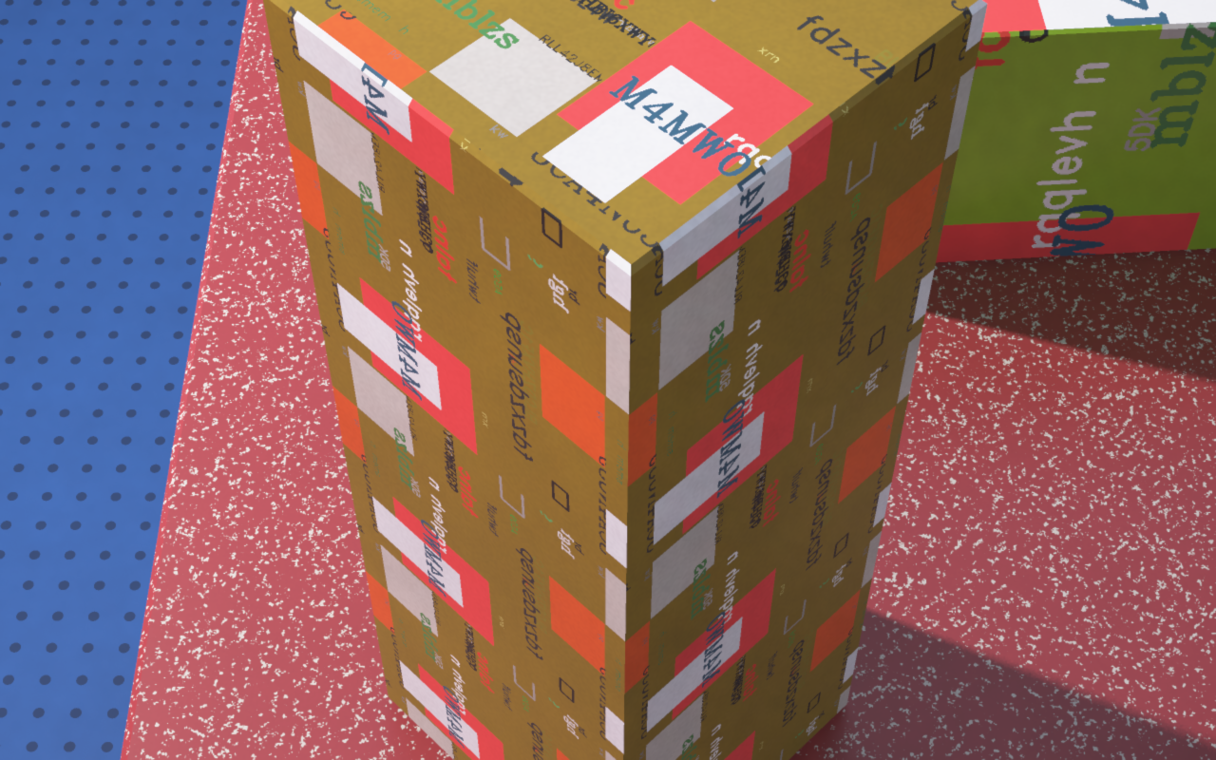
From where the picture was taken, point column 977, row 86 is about 0.441 m away.
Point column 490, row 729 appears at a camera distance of 0.376 m.
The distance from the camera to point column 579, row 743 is 0.344 m.
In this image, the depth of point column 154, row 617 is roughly 0.428 m.
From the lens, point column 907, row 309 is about 0.306 m away.
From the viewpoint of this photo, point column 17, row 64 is 1.601 m away.
